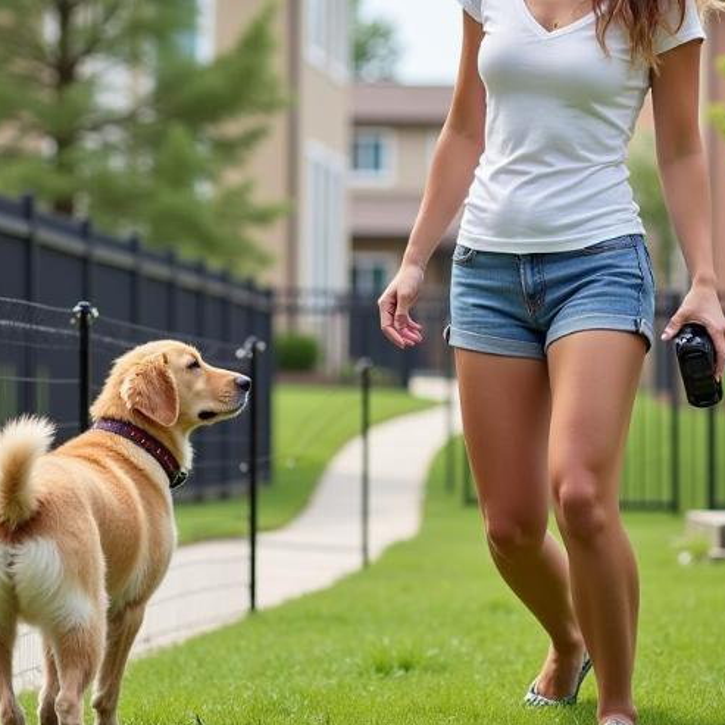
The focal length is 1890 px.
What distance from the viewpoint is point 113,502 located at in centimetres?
579

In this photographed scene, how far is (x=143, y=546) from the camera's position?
5.97 meters

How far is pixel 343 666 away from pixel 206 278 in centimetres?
1217

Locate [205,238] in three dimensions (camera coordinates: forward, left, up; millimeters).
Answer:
(23410, 1952, 1533)

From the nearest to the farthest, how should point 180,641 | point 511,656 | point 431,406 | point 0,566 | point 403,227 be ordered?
point 0,566
point 511,656
point 180,641
point 431,406
point 403,227

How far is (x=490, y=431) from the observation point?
5.49m

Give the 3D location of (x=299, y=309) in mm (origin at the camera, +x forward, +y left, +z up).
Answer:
(26966, 902, 755)

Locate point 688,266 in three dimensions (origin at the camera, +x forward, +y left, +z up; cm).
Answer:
(537, -92, 27)

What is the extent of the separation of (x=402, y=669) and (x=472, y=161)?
7.64 feet

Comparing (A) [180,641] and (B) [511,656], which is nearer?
(B) [511,656]

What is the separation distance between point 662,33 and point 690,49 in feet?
0.44

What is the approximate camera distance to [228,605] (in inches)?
449

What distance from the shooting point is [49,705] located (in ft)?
18.7

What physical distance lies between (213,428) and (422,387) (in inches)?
770

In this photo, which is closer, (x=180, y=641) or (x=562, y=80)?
(x=562, y=80)

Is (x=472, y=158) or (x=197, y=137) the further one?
(x=197, y=137)

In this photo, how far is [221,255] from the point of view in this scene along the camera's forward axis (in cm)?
2384

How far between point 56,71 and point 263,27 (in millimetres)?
2720

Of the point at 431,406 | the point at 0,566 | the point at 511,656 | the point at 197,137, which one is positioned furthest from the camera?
the point at 431,406

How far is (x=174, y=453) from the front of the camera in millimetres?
6534

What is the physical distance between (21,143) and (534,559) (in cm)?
2019

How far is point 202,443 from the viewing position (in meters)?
17.0

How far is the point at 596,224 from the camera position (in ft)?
17.3
